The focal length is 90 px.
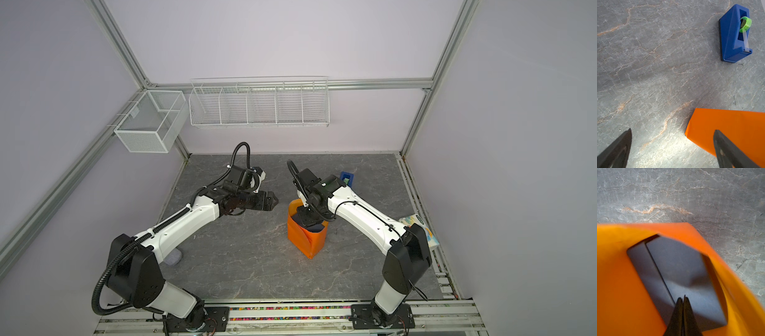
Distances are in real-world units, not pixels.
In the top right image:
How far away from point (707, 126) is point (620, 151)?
17.9 cm

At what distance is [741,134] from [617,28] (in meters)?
0.324

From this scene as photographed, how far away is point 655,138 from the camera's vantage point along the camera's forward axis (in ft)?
0.738

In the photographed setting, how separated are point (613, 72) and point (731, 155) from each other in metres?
0.245

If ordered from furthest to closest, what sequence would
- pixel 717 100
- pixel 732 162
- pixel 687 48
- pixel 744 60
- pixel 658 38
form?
pixel 744 60 > pixel 717 100 > pixel 687 48 > pixel 658 38 > pixel 732 162

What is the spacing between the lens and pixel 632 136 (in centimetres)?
20.5

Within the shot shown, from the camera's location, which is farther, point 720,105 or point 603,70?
point 720,105

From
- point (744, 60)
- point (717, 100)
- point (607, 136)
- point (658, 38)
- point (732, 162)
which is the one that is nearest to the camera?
point (732, 162)

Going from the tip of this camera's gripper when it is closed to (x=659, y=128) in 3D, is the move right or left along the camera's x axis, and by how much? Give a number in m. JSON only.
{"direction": "left", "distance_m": 0.042}

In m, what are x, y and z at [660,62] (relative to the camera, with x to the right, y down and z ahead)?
(-0.056, -0.056, 0.254)

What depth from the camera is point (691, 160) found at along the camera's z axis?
256 mm

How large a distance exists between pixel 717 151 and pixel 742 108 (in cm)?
31.1

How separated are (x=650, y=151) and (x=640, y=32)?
0.918ft

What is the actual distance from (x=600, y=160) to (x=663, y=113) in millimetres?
190

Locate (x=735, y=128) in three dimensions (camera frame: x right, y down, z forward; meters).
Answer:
(0.085, 0.066, 0.163)

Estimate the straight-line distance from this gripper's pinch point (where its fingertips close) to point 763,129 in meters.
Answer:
0.123

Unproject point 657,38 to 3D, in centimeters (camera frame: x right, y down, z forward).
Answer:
(-6.6, -12.0, 25.9)

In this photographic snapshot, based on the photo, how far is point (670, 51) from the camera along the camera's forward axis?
0.270m

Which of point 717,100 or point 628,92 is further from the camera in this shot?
point 717,100

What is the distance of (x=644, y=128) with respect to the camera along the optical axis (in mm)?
217

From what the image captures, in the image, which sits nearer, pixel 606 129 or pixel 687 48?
pixel 606 129

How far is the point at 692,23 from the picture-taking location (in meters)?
0.315

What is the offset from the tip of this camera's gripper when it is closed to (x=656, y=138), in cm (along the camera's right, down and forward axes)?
(-4.9, 7.4, 13.2)

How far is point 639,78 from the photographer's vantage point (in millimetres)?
226

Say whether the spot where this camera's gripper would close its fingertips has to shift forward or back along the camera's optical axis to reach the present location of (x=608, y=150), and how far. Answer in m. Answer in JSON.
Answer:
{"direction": "back", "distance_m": 0.033}

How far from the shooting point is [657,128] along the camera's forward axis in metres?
0.230

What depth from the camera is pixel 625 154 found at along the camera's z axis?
74 millimetres
